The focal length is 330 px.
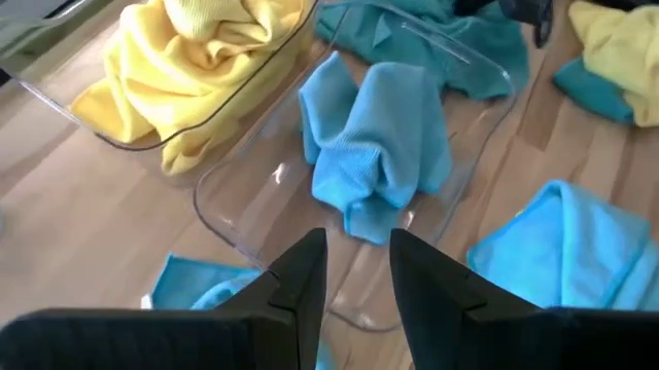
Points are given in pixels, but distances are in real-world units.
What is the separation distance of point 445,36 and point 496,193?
0.20m

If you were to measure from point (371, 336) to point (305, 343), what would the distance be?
25.6 centimetres

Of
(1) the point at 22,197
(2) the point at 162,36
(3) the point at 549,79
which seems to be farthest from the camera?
(3) the point at 549,79

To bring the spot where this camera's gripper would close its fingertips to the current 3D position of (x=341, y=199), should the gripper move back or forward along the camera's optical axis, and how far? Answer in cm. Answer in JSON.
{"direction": "forward", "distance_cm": 19.2}

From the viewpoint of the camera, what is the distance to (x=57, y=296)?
28.1 cm

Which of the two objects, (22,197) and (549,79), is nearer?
(22,197)

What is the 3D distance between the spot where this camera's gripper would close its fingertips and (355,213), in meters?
0.20

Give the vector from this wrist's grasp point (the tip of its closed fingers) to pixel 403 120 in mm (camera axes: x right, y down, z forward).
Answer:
(52, -78, 182)

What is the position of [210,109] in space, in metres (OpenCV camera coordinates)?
(-0.105, -0.068, 0.288)

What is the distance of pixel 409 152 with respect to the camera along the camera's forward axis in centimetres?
29.2

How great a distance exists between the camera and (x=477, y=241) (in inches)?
13.50

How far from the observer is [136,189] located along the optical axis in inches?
12.62

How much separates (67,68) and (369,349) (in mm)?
427

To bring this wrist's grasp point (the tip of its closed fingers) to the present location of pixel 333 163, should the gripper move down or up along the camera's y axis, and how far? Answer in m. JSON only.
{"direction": "up", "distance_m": 0.041}

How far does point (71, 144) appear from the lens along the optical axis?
32.9 centimetres

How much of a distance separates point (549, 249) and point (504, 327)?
30.6 cm

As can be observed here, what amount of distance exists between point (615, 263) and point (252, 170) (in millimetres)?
336

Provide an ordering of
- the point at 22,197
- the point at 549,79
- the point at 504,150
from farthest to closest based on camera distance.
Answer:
the point at 549,79 > the point at 504,150 > the point at 22,197

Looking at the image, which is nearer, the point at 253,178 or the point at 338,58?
the point at 338,58

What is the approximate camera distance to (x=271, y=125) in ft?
1.19

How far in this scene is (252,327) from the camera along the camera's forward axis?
36mm

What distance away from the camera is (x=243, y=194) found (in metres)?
0.33

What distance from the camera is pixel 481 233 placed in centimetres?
34.6

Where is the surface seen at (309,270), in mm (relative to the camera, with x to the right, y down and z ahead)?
(-5, 18, 74)

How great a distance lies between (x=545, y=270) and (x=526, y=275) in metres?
0.02

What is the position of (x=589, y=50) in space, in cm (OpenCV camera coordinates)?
(34.1, -18.2, 43.7)

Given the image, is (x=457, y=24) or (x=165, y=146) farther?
(x=457, y=24)
